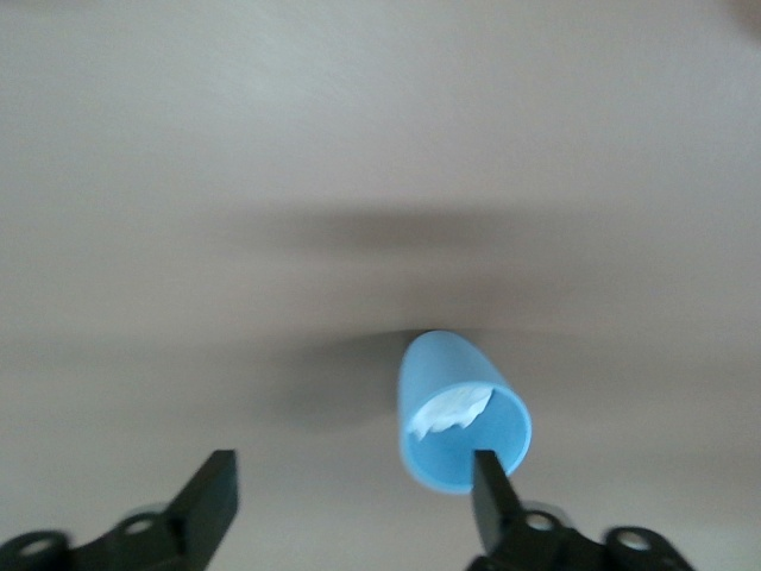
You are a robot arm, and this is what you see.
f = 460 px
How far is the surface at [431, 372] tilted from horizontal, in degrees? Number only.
83
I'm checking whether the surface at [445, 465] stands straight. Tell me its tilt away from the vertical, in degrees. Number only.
5
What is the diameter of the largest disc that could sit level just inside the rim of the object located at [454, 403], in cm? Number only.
7.0
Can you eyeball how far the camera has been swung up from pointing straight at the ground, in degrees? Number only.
19
